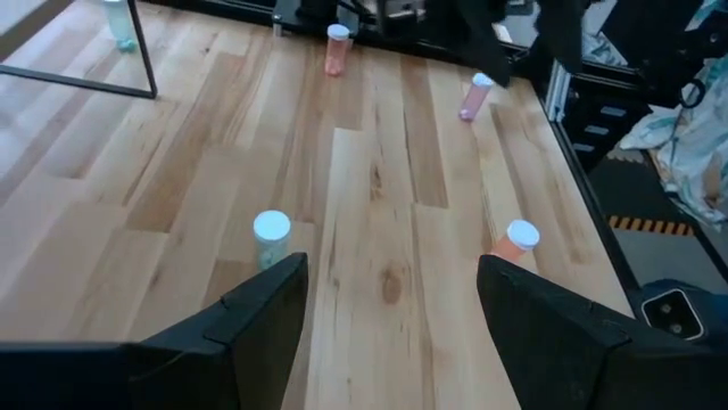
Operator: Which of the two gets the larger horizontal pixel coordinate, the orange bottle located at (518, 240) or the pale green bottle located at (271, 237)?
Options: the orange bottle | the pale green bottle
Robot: the orange bottle
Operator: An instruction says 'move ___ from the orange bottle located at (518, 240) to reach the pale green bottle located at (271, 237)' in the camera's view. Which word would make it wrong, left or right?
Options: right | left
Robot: right
